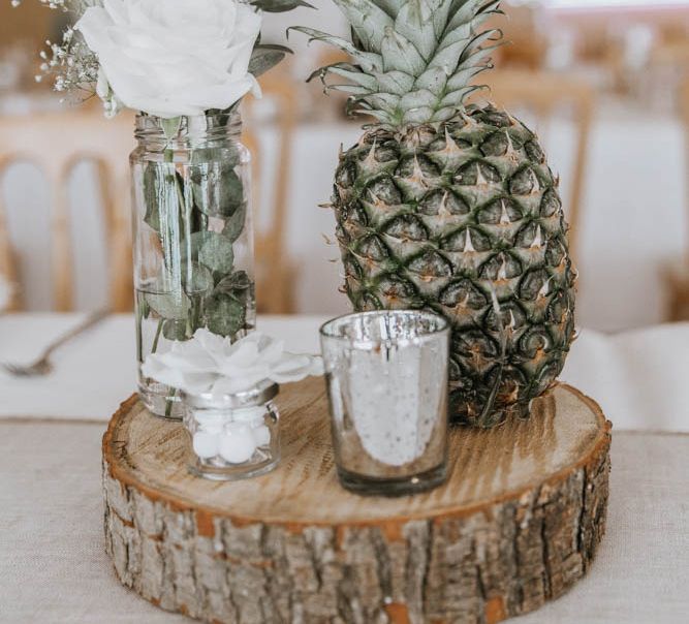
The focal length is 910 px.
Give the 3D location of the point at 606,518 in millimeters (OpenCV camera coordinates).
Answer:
(173, 136, 600)

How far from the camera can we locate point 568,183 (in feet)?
5.91

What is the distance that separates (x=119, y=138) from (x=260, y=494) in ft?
3.30

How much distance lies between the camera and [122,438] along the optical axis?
1.95 feet

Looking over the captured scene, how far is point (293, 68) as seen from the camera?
2836 mm

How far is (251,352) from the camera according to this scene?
1.71 ft

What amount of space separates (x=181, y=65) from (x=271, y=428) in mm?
219

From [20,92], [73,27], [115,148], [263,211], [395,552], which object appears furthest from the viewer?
[20,92]

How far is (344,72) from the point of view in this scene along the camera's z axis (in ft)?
2.00

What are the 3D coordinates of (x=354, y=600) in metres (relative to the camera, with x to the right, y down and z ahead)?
(0.01, 0.15, 0.47)

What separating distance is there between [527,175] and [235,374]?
0.23m

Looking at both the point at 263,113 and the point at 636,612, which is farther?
the point at 263,113

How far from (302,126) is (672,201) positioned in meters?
0.83

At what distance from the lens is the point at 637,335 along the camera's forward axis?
1.00m

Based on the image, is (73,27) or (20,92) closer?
(73,27)

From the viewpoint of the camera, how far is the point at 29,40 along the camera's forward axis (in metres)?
4.37

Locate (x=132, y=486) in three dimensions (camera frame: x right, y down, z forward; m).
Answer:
(-0.12, 0.10, 0.52)

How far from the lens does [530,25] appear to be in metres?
3.06

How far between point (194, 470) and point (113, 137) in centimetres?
97

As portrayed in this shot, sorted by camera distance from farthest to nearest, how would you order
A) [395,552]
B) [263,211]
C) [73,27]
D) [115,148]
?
[263,211], [115,148], [73,27], [395,552]

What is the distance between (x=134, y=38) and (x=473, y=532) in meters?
0.33

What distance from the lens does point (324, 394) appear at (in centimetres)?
69

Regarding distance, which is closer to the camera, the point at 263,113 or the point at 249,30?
the point at 249,30
